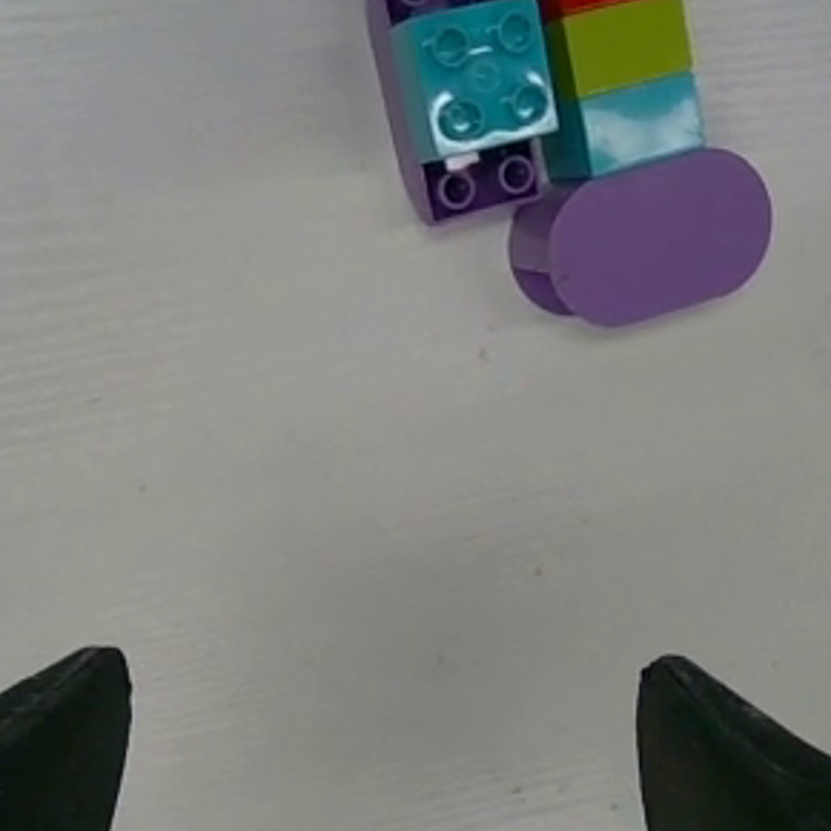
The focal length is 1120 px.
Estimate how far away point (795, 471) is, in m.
0.350
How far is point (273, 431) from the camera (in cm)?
30.5
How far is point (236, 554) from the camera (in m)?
0.312
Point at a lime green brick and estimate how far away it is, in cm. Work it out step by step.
Position in the image: (620, 44)
Edges: (550, 63), (686, 29)
Span in the image = √((686 - 550)² + (63 - 29)²) = 140 px
True span ≈ 3.5 cm
Distance from the camera = focal length · true span / span in the image = 1120 · 3.5 / 140 = 28.0 cm
